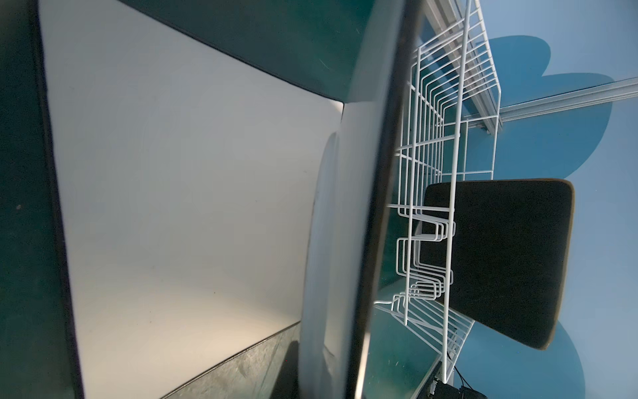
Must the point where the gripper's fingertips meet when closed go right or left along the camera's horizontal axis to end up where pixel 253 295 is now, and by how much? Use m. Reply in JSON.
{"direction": "left", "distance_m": 0.053}

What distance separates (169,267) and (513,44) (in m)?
0.657

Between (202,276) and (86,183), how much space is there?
0.274 feet

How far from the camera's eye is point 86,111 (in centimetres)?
11.9

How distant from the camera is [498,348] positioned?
784mm

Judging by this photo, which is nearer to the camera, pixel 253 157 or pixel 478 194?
pixel 253 157

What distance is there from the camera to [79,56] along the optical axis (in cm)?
11.6

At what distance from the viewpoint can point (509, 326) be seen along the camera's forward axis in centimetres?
30.5

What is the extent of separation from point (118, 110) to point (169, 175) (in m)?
0.040

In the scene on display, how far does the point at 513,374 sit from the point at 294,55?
3.587 ft

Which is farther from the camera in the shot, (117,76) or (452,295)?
(452,295)

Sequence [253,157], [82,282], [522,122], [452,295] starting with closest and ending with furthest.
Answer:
[82,282] < [253,157] < [452,295] < [522,122]

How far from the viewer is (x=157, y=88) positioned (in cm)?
14.0

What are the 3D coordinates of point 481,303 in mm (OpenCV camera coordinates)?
(258, 116, 342)

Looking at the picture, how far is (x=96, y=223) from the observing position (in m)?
0.124

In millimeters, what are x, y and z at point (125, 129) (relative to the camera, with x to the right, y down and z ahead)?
(-110, -51, 130)

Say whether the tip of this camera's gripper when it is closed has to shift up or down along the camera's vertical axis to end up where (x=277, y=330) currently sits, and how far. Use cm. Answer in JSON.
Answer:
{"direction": "down", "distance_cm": 4.9}

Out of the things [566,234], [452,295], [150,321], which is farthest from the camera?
[452,295]

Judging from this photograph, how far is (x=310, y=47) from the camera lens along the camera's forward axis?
0.229m

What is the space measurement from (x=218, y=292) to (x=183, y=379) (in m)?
0.060

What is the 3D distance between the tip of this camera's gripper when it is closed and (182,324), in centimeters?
11.4

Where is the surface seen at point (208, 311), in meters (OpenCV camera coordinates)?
(-0.081, 0.063, 0.170)

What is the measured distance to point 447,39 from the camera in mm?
306

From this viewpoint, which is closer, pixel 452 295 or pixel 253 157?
pixel 253 157

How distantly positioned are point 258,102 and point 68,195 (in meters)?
0.136

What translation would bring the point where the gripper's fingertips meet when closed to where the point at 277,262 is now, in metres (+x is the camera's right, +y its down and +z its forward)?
(-0.034, -0.014, 0.120)

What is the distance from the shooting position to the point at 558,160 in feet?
2.166
